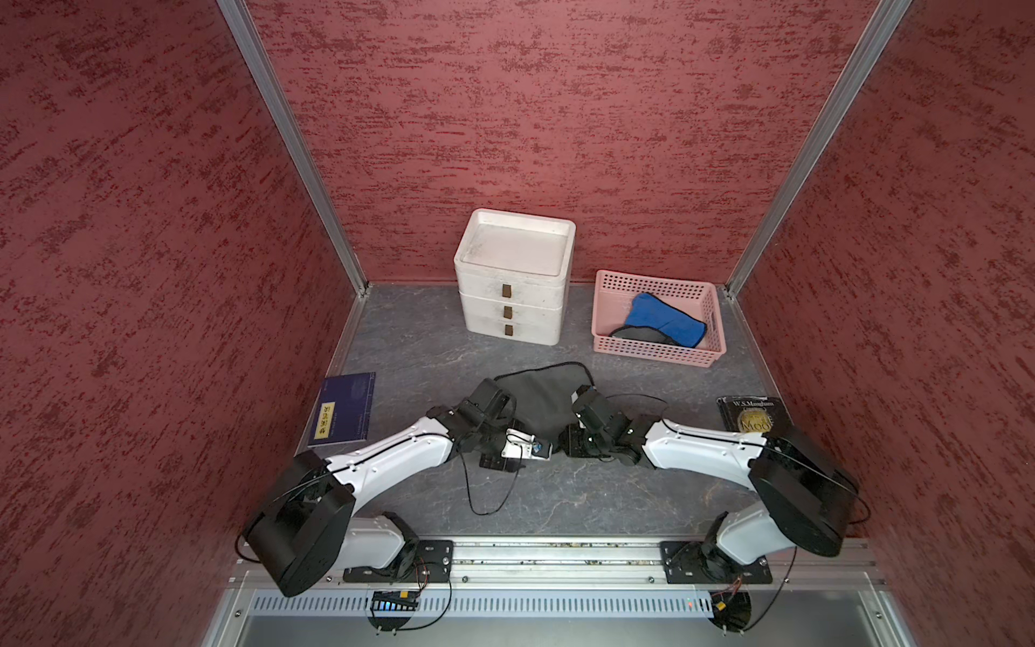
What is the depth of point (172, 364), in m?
0.610
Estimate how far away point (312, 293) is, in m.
1.010
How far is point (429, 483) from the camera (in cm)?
85.2
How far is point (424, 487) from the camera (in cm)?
84.6
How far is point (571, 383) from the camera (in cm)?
101.4
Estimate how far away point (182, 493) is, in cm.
63.4
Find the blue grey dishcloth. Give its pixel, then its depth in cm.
(650, 318), 114.1 cm
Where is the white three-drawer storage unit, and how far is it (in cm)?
(513, 268), 92.7 cm
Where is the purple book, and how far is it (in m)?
(344, 415), 0.938 m
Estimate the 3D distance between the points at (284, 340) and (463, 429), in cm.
55.2
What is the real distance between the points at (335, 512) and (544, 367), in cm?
68.1
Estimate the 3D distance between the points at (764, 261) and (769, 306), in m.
0.132
